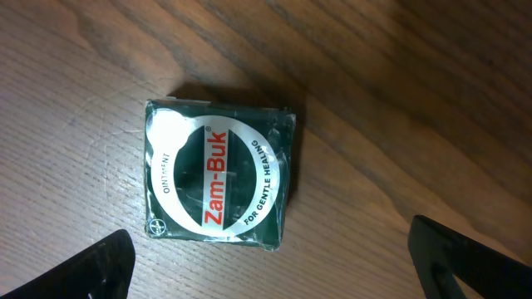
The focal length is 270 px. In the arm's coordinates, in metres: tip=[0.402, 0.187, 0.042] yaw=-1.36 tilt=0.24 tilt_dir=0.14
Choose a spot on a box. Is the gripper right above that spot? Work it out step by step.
Box: pixel (221, 184)
Where the gripper would land: (262, 215)
Gap right in the picture ≈ -0.018 m
Gap up in the picture ≈ 0.015 m
Picture right, in the arm's axes = (cos(yaw), sin(yaw)) = (cos(-1.36), sin(-1.36)) = (0.209, -0.978)
Picture up, in the arm's axes = (-sin(yaw), cos(yaw)) = (0.978, 0.209)
Move = gap right * picture right + gap up * picture up = -0.018 * (0.209, -0.978) + 0.015 * (0.978, 0.209) = (0.011, 0.021) m
Goal = tip + move = (0.402, 0.187) + (0.011, 0.021) = (0.413, 0.208) m
Distance to move = sqrt(0.011^2 + 0.021^2) = 0.024 m
Lined up (within 0.02 m)? 0.024 >= 0.02, so no
